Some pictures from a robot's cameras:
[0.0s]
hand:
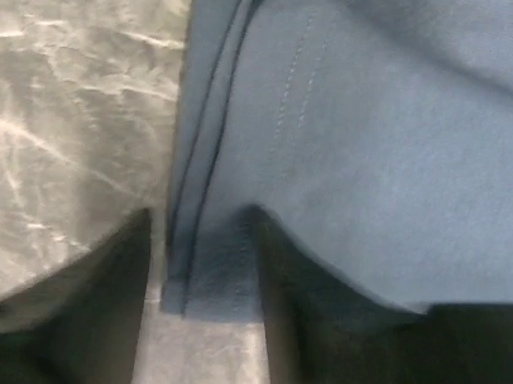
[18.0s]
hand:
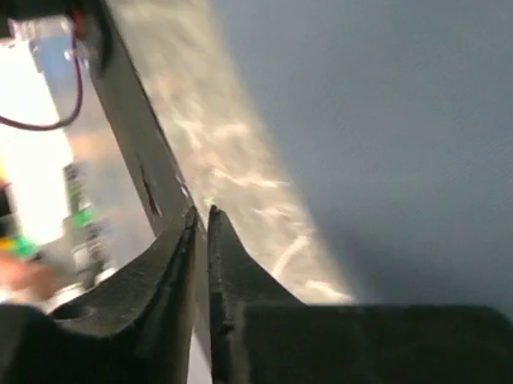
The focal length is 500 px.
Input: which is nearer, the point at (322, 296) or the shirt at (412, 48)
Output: the shirt at (412, 48)
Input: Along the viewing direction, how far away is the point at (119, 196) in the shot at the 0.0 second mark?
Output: approx. 145 mm
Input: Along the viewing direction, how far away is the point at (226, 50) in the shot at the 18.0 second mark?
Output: approx. 239 mm
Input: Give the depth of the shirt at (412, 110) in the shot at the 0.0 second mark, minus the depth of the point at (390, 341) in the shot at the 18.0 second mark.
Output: 114 mm
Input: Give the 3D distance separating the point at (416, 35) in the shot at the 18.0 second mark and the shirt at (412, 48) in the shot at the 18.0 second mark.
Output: approx. 4 mm
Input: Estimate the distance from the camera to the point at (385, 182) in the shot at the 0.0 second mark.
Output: approx. 158 mm
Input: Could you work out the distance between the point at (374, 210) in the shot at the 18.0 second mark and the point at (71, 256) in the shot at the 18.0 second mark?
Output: approx. 956 mm
